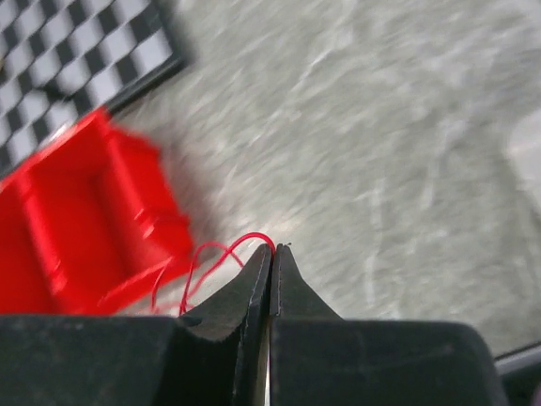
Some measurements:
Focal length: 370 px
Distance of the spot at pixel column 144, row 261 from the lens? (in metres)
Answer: 0.426
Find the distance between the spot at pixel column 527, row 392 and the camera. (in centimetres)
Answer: 28.7
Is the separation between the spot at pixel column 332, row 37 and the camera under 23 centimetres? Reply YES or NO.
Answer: NO
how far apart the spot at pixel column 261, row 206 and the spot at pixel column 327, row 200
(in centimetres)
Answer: 6.9
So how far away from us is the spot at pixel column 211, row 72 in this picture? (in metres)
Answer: 0.412
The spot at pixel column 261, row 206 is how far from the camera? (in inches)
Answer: 15.1
